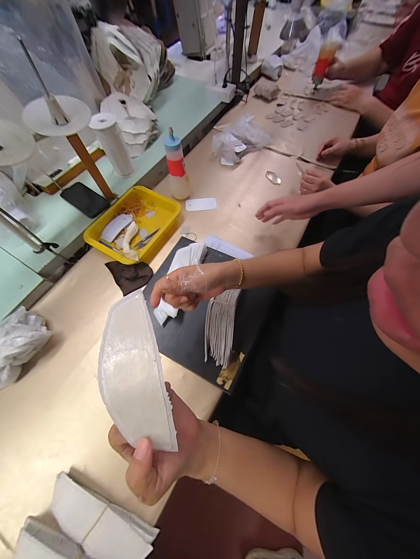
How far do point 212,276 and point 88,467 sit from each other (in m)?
0.44

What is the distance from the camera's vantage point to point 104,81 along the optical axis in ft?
2.38

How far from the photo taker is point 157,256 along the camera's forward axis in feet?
1.86

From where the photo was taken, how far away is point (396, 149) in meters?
0.53

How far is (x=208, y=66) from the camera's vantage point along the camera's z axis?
102.0 centimetres

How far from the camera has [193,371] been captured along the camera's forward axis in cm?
43.0

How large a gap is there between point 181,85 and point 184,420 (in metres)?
1.22

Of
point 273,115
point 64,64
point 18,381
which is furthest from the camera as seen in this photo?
point 273,115

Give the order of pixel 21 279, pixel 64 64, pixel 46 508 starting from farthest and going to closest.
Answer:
pixel 64 64, pixel 21 279, pixel 46 508

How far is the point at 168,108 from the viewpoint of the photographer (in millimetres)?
918

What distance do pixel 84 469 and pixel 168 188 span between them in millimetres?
774

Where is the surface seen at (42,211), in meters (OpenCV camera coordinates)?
(-0.531, -0.215, 0.608)

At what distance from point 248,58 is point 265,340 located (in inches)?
50.73

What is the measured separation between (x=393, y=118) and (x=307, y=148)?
0.808 feet

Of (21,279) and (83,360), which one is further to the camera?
(21,279)

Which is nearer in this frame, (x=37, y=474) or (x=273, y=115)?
(x=37, y=474)

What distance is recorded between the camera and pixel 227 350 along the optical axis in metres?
0.40

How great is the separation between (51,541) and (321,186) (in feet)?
3.25

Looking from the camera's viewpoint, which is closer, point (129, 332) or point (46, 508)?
point (129, 332)

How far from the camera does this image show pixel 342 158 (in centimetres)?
71.4

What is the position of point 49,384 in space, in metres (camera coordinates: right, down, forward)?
(-0.357, 0.235, 0.428)

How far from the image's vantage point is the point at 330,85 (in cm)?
89.9

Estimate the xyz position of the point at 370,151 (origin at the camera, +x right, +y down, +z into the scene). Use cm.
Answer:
(59.6, -47.6, 71.5)
